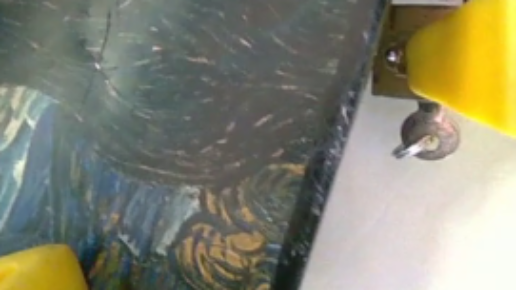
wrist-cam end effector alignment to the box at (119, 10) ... Left 3 centimetres, then up 4 centimetres
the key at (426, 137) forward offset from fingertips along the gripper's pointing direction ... 8 centimetres
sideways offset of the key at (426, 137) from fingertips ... Right 4 centimetres
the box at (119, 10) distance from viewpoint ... 10 centimetres
